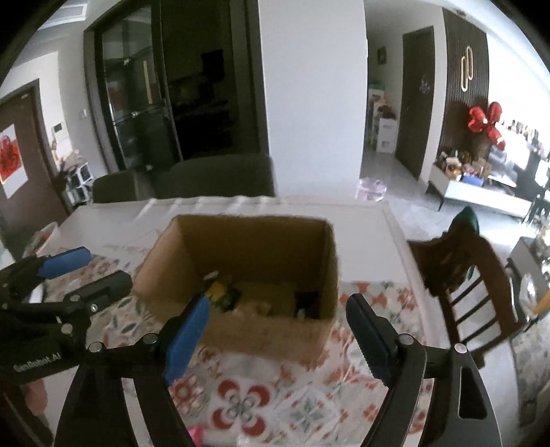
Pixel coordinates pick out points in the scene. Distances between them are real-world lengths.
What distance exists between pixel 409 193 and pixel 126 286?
253.4cm

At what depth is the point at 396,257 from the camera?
408 millimetres

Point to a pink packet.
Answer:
(196, 435)

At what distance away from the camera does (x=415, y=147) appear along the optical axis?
219.7 cm

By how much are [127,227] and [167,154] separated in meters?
1.161

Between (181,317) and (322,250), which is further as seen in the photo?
(322,250)

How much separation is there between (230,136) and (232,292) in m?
1.388

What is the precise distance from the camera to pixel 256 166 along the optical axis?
621 millimetres

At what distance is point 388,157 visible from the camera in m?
2.847

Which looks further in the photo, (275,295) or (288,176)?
(288,176)

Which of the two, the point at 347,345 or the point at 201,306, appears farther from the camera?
the point at 347,345

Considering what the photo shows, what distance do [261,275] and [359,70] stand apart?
121.9 cm

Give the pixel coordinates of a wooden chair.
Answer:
[464, 275]

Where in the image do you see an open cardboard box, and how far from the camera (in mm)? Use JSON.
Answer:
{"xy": [261, 336], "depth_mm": 203}

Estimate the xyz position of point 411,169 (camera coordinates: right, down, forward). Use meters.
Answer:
(1.836, -0.928, 2.391)

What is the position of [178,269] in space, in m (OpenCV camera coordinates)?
(-0.159, 0.052, 0.307)

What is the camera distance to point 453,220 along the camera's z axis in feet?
1.416

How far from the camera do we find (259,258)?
330 mm

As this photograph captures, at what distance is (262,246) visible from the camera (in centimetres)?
31.3

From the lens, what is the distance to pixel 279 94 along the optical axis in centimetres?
101.8

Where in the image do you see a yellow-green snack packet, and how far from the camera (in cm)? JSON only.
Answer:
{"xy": [221, 294], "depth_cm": 32.8}
